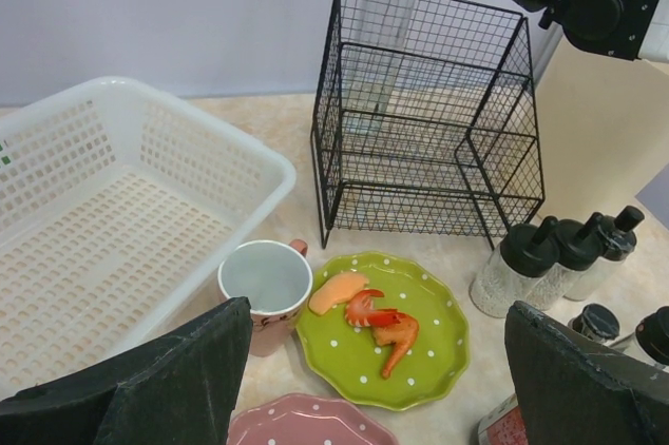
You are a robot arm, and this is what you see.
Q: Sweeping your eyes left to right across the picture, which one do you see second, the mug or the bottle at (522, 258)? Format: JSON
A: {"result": "the bottle"}
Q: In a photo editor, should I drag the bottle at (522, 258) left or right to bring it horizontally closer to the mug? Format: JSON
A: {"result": "left"}
